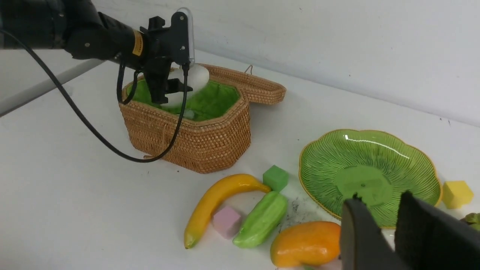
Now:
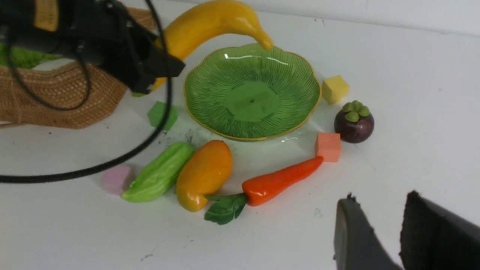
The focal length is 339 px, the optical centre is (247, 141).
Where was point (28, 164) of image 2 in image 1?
[155, 193]
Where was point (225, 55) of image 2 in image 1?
[346, 136]
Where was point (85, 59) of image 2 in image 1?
moved
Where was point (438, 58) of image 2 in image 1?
out of view
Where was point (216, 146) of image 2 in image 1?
[324, 222]
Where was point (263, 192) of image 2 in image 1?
out of view
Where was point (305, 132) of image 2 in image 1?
hidden
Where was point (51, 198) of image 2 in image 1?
[166, 229]
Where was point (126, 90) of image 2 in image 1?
[247, 149]
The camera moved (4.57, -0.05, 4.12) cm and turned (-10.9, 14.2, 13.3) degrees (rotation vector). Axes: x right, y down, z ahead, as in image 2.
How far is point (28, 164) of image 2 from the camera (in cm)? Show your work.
In image 1: (155, 193)
Lens distortion: small
Without the rotation = (155, 193) rotated by (10.9, -14.2, -13.3) degrees = (68, 162)
Disparity in x = 68 - 28 = 40 px
Pixels from centre = 68 - 247 = -179 px
Depth = (focal length * move right - pixels from centre * move ahead) / disparity = (339 * 4.57 - (-179) * 4.12) / 40 = (1549.23 - (-737.48)) / 40 = 2286.71 / 40 = 57.2 cm
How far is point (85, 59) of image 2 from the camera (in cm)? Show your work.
In image 1: it moved, so can't triangulate
Depth ~ 32.9 cm
